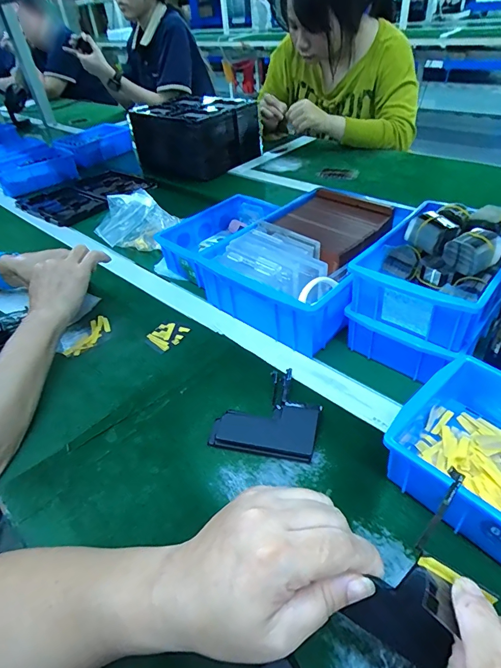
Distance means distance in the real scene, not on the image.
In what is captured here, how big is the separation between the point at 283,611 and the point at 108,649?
10.4 cm

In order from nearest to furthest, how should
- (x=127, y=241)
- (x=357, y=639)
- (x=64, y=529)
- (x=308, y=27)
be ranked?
1. (x=357, y=639)
2. (x=64, y=529)
3. (x=127, y=241)
4. (x=308, y=27)

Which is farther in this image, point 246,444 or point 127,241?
point 127,241

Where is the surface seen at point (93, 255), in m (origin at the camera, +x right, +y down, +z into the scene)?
(-0.209, -0.105, 0.528)

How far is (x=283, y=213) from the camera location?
629 millimetres

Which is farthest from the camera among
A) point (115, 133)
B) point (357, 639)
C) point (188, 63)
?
point (188, 63)

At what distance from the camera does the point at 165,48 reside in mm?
1521

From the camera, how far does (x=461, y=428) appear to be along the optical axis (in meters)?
0.38

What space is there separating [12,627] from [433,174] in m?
1.06

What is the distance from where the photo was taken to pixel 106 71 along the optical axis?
1.65 meters

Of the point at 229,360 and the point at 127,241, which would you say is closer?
the point at 229,360

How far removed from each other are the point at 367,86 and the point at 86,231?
863 millimetres

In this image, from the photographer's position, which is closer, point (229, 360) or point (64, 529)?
point (64, 529)

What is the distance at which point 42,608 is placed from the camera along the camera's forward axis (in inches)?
9.20

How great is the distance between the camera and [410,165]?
0.97 metres

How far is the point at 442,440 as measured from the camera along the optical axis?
368 mm

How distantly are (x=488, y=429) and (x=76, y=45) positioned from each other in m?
1.83

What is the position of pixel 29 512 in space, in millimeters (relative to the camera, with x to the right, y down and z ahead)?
(-203, 164, 363)

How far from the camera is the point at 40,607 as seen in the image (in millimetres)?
235

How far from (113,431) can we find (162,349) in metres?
0.13

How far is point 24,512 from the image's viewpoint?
364mm

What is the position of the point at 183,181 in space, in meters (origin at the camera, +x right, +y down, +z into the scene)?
(-0.174, -0.397, 1.028)

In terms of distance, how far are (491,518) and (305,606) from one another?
17.0 centimetres
